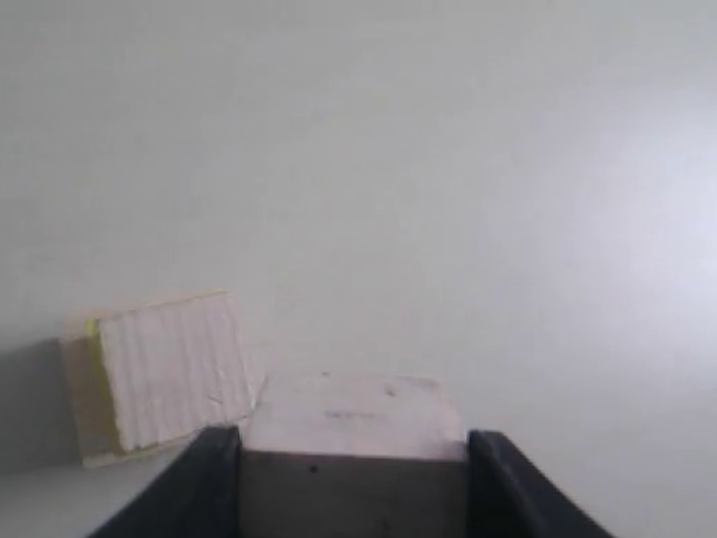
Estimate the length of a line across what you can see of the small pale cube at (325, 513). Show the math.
True span ≈ 3.7 cm
Opposite edges: (239, 511), (463, 517)
Span in pixels = √((463 − 239)² + (517 − 511)²) = 224 px
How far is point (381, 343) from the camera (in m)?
0.477
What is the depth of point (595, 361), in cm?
53.5
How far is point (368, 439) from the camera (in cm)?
11.1
